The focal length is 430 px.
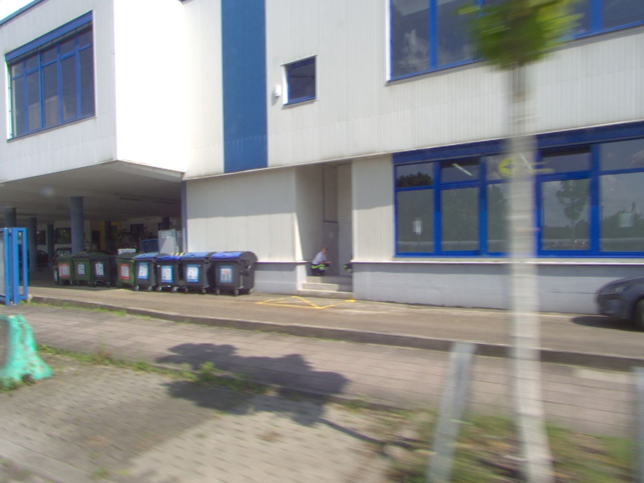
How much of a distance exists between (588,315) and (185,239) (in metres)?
13.7

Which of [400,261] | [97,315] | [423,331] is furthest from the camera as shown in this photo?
[400,261]

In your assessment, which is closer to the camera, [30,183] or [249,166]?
[249,166]

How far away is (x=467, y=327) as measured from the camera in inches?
332

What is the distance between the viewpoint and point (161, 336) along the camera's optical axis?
6.93 metres

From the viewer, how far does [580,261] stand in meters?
10.3

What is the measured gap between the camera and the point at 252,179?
15.3 metres

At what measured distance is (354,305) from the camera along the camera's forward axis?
39.6 ft

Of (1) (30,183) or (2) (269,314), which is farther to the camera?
(1) (30,183)

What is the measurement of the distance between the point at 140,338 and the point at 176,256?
9.41 m

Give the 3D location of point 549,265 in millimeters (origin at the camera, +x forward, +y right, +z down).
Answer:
(10522, 5489, 572)

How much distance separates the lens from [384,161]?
12.8 m

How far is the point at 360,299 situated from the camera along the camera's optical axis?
514 inches

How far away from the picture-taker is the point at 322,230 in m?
15.8

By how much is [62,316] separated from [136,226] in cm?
3600

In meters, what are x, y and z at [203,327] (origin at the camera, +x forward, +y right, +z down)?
(7.50, -2.09, 1.46)

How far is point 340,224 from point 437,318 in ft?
25.6

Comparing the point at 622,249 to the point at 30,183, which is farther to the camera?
the point at 30,183

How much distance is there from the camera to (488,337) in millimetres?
7391

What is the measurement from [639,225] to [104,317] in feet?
38.5

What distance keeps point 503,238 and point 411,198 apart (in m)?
2.68

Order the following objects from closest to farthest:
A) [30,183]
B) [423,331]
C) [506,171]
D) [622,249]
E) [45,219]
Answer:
[423,331] → [622,249] → [506,171] → [30,183] → [45,219]

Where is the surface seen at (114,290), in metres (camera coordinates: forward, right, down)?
(16.52, -8.03, 1.83)
